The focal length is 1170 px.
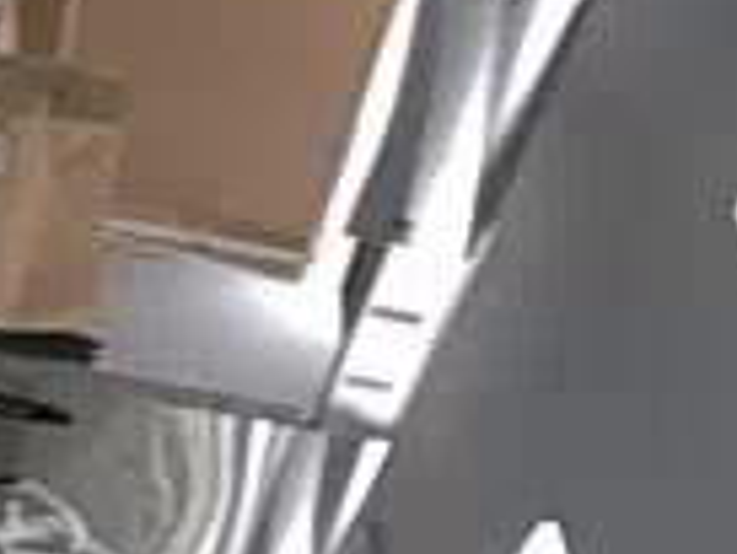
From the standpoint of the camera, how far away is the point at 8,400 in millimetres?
4431

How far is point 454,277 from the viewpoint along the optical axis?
4.414m

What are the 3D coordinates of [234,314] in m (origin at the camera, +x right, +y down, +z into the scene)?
(-0.611, 0.169, 5.181)

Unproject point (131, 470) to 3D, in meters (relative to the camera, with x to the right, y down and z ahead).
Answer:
(-1.018, 0.832, 4.882)

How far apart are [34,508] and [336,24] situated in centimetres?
162.7

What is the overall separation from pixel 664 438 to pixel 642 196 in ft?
2.737

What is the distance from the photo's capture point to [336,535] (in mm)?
5680

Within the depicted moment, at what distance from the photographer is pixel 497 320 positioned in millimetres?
4770

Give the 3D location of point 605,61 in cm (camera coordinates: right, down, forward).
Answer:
(80.6, -75.5, 437.7)

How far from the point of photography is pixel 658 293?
12.048 feet

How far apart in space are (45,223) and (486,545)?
3.180 m

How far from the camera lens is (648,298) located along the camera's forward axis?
3.734 meters

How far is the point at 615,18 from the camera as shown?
4.359 meters

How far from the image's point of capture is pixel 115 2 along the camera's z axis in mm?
3092

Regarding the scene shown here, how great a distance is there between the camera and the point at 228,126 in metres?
3.356

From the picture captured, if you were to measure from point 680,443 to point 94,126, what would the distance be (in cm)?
238.1
